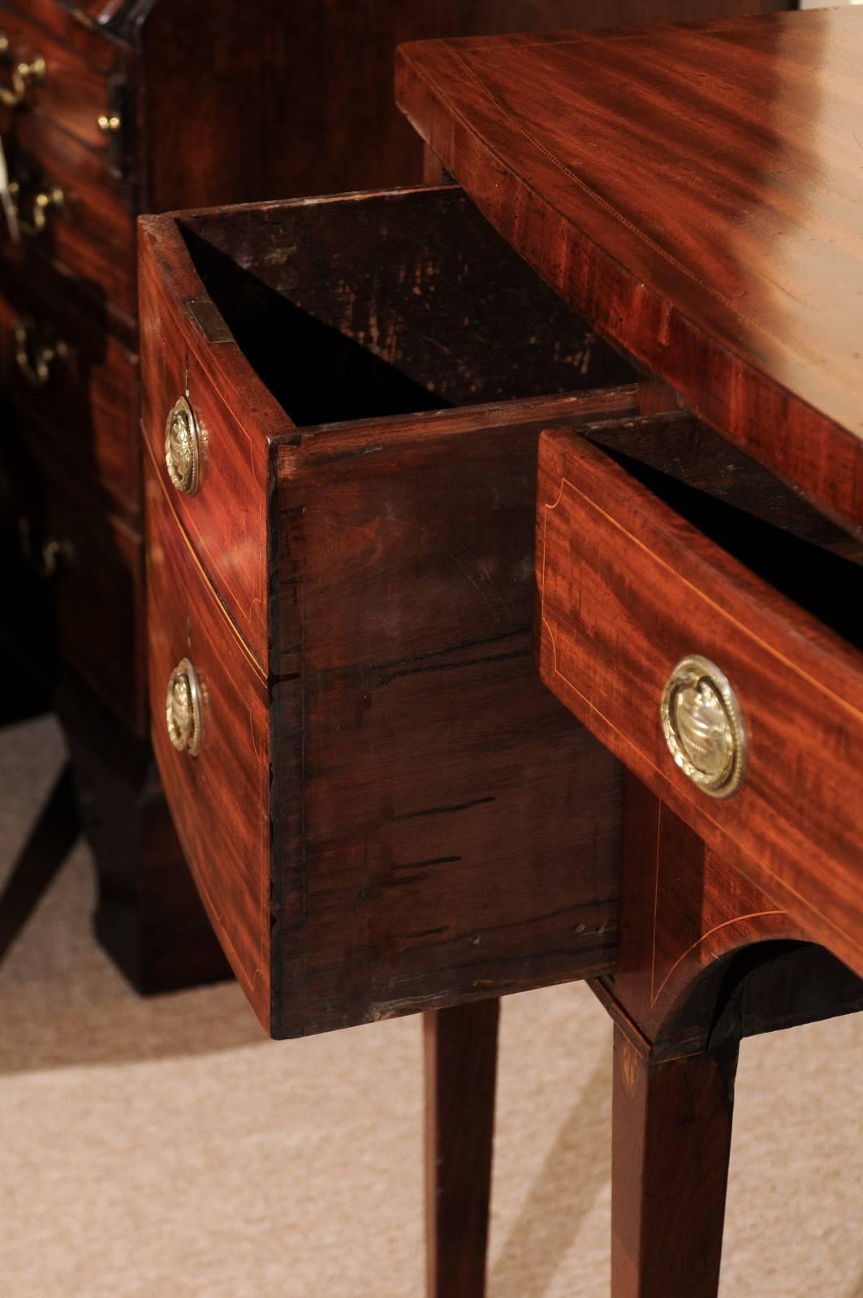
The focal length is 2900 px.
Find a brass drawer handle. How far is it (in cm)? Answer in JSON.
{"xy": [705, 726], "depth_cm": 119.7}
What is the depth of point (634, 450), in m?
1.301
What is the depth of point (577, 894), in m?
1.464
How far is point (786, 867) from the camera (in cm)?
117.2
